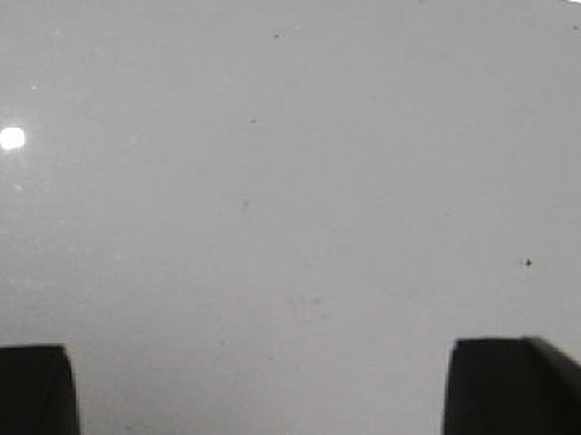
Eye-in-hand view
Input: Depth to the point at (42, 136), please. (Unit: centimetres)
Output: 41.5 centimetres
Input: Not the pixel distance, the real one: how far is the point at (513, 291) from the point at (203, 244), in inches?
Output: 6.3 inches
